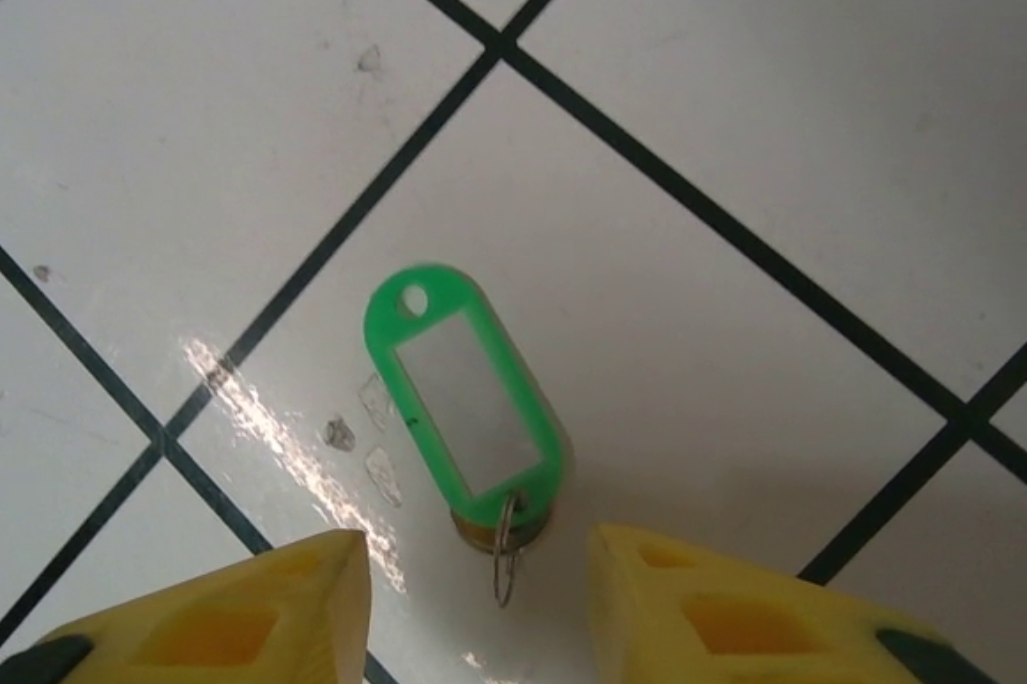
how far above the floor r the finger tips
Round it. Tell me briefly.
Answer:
The drop is 0.03 m.
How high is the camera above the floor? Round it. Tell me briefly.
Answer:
The camera is at 0.12 m.
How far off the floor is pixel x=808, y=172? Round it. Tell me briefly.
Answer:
It's 0.00 m up.
